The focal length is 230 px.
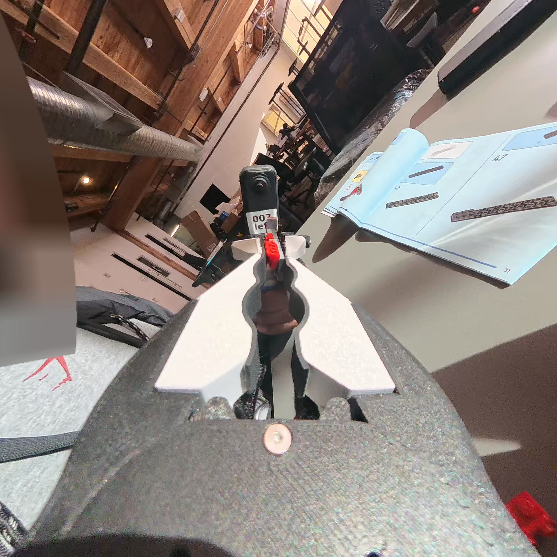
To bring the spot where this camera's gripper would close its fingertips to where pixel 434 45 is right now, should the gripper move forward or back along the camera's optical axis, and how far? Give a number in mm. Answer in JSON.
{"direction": "forward", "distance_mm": 638}

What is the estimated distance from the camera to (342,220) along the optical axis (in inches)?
15.06

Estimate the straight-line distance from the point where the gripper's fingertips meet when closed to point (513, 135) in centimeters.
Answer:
23.6

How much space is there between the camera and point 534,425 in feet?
0.340

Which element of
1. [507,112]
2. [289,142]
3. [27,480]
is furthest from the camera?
[289,142]

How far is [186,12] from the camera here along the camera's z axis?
401.0 centimetres

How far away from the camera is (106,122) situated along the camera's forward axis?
247.5 cm

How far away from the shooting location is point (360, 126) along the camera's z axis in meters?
1.052

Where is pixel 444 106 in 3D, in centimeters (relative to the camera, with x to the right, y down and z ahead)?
(23.0, -23.8, 32.4)

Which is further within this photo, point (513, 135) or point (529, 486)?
point (513, 135)

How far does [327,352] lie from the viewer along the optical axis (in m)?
0.075

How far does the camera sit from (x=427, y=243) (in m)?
0.210

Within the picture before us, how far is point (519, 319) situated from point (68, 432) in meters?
0.301

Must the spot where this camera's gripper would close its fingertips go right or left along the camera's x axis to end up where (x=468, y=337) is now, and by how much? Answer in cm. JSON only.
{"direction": "right", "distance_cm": 11.8}

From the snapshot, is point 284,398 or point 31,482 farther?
point 284,398

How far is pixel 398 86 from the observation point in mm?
892

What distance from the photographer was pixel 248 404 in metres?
0.262

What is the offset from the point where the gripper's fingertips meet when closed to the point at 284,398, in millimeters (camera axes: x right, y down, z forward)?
(8, 143, 96)

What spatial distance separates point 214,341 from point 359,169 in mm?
464

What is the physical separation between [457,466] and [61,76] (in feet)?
11.792

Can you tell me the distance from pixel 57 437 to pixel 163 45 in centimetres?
593.2

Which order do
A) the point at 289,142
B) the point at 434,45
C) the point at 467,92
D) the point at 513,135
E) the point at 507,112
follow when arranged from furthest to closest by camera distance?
the point at 289,142 → the point at 434,45 → the point at 467,92 → the point at 507,112 → the point at 513,135

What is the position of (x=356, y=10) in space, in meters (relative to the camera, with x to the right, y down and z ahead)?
(0.319, -1.095, 0.956)

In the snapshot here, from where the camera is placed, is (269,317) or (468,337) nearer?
(468,337)

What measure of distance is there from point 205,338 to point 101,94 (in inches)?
151.59

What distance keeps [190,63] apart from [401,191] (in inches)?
246.37

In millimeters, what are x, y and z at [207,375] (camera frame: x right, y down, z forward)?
(-20, 28, 67)
